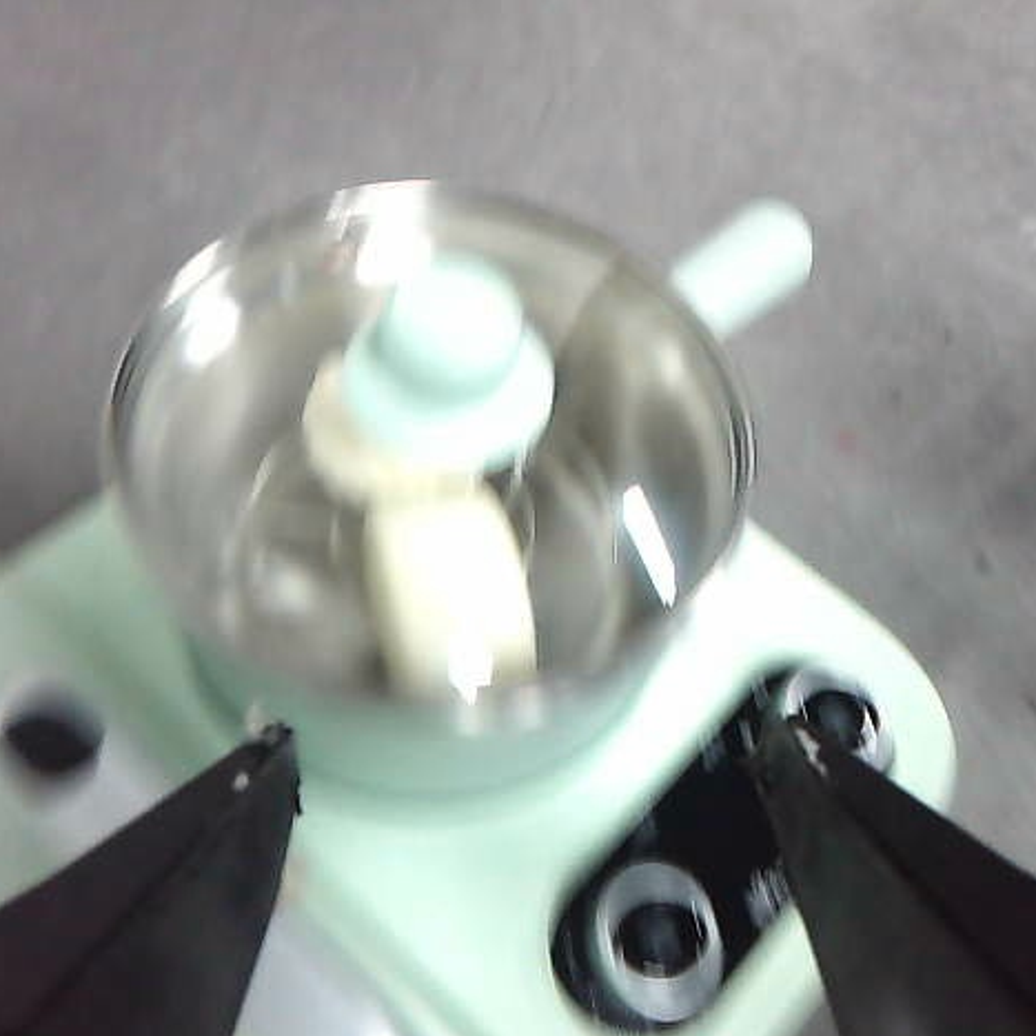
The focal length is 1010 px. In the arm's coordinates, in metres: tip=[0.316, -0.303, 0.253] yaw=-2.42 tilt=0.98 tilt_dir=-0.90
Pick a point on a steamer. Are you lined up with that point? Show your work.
Steamer: pixel (478, 755)
Where the gripper would land, going straight down: (492, 976)
Error right in the picture ~ -0.006 m
Error up in the picture ~ 0.035 m
Picture right, in the arm's axes = (cos(yaw), sin(yaw)) = (cos(-2.42), sin(-2.42)) = (-0.751, -0.661)
Picture up, in the arm's axes = (-sin(yaw), cos(yaw)) = (0.661, -0.751)
Move = error right * picture right + error up * picture up = -0.006 * (-0.751, -0.661) + 0.035 * (0.661, -0.751) = (0.028, -0.022) m
Target = tip + move = (0.316, -0.303) + (0.028, -0.022) = (0.344, -0.325) m
Length of the move = sqrt(0.028**2 + (-0.022)**2) = 0.036 m
Lined up (within 0.02 m)? 0.036 >= 0.02, so no
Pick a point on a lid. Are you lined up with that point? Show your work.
Lid: pixel (455, 588)
Where the gripper would land, going straight down: (492, 976)
Error right in the picture ~ -0.013 m
Error up in the picture ~ 0.076 m
Picture right, in the arm's axes = (cos(yaw), sin(yaw)) = (cos(-2.42), sin(-2.42)) = (-0.751, -0.661)
Picture up, in the arm's axes = (-sin(yaw), cos(yaw)) = (0.661, -0.751)
Move = error right * picture right + error up * picture up = -0.013 * (-0.751, -0.661) + 0.076 * (0.661, -0.751) = (0.060, -0.048) m
Target = tip + move = (0.316, -0.303) + (0.060, -0.048) = (0.376, -0.351) m
Length of the move = sqrt(0.060**2 + (-0.048)**2) = 0.077 m
Lined up (within 0.02 m)? 0.077 >= 0.02, so no
